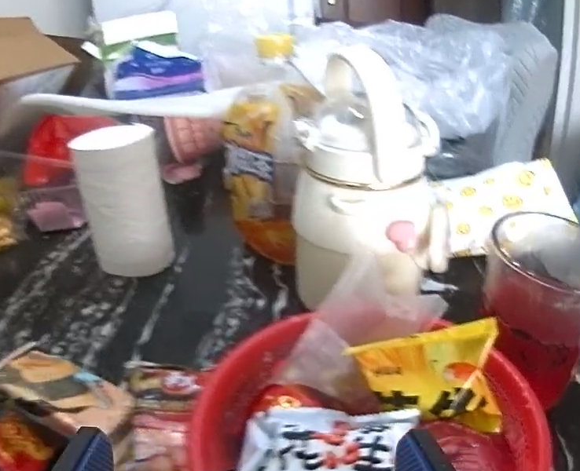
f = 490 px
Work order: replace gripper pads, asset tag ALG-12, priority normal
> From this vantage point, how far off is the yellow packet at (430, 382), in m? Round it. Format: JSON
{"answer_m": 0.21}
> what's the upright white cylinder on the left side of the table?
a roll of paper towels
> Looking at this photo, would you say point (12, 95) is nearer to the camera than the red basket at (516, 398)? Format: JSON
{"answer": false}
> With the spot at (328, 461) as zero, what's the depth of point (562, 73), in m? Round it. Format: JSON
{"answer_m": 1.48}
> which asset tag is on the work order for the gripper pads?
The asset tag is ALG-12.
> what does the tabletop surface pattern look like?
black with white marble-like veins
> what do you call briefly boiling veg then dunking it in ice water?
blanching
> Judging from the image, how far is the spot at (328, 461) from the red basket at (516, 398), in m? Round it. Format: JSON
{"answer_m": 0.11}
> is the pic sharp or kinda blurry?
It's fairly soft and blurry, so the small print is hard to read.
